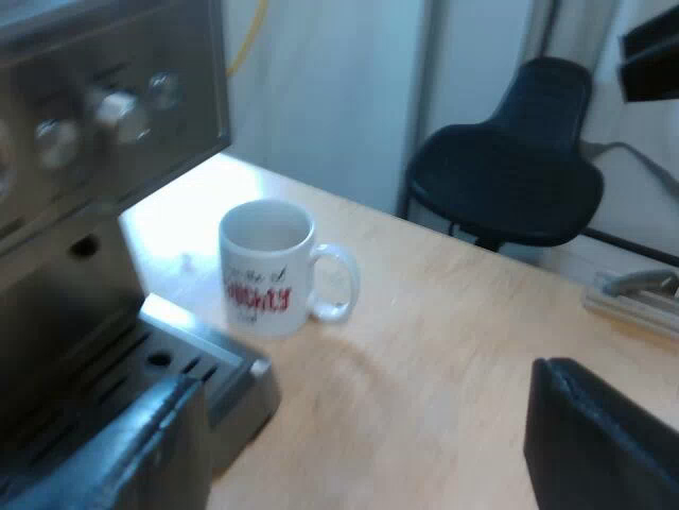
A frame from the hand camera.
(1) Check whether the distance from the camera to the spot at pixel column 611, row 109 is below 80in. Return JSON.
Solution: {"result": true}
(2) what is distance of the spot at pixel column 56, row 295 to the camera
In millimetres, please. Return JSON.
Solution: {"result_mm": 433}
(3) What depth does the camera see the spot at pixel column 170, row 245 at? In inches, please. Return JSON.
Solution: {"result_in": 26}
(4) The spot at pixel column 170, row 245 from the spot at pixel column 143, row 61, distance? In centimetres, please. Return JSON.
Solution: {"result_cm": 39}
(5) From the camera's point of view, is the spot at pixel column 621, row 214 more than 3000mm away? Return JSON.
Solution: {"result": false}
